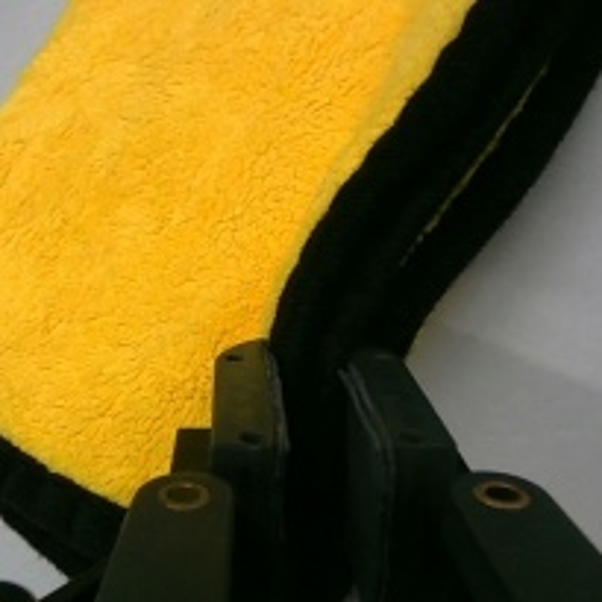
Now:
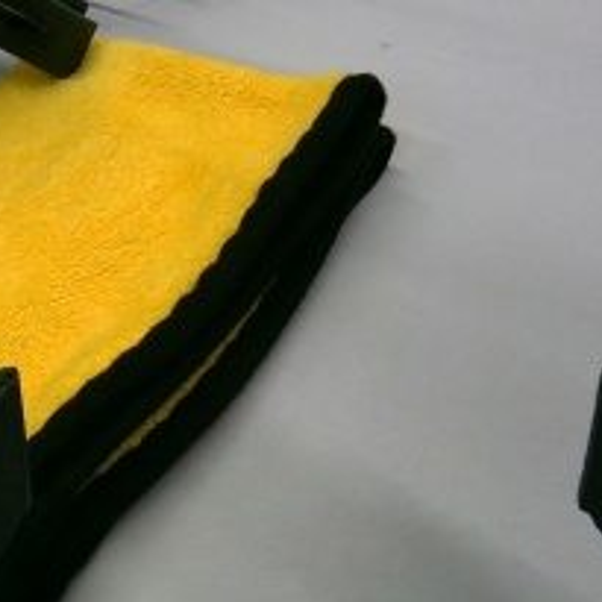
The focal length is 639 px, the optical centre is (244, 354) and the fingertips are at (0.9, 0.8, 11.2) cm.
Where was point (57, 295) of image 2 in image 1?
[299, 130]
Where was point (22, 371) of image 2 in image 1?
[283, 232]
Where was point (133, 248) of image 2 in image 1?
[380, 52]
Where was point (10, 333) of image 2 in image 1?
[255, 186]
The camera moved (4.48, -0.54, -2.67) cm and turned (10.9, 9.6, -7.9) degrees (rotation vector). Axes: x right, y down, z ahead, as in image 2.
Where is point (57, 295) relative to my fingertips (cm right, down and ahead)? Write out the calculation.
Same point in image 1: (299, 130)
Lens distortion: small
Corrected for the turn = (299, 130) rotated by (-10.9, -9.6, 7.9) degrees = (212, 262)
Disparity in x = 212 − 57 = 155 px
Pixels from centre = 212 − 244 = -32 px
Depth = (focal length × move right − pixels from centre × move ahead) ÷ disparity = (639 × 4.48 − (-32) × (-2.67)) ÷ 155 = (2862.72 − 85.44) ÷ 155 = 2777.28 ÷ 155 = 17.9 cm
Right of the camera = (x − centre x) × depth ÷ focal length = (57 − 244) × 17.9 ÷ 639 = -5.2 cm
Down from the camera = (y − centre y) × depth ÷ focal length = (295 − 354) × 17.9 ÷ 639 = -1.7 cm
Offset = (right, down, depth) − fingertips = (-5.2, -1.7, 17.9) − (0.9, 0.8, 11.2) = (-6.1, -2.5, 6.7) cm
Would the fingertips close on that exact spot? no
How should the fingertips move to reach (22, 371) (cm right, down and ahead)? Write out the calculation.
Same point in image 1: (283, 232)
Lens distortion: small
Corrected for the turn = (283, 232) rotated by (-10.9, -9.6, 7.9) degrees = (184, 354)
Disparity in x = 184 − 22 = 162 px
Pixels from centre = 184 − 244 = -60 px
Depth = (focal length × move right − pixels from centre × move ahead) ÷ disparity = (639 × 4.48 − (-60) × (-2.67)) ÷ 162 = (2862.72 − 160.2) ÷ 162 = 2702.52 ÷ 162 = 16.7 cm
Right of the camera = (x − centre x) × depth ÷ focal length = (22 − 244) × 16.7 ÷ 639 = -5.8 cm
Down from the camera = (y − centre y) × depth ÷ focal length = (371 − 354) × 16.7 ÷ 639 = 0.4 cm
Offset = (right, down, depth) − fingertips = (-5.8, 0.4, 16.7) − (0.9, 0.8, 11.2) = (-6.7, -0.4, 5.5) cm
Would the fingertips close on that exact spot? no
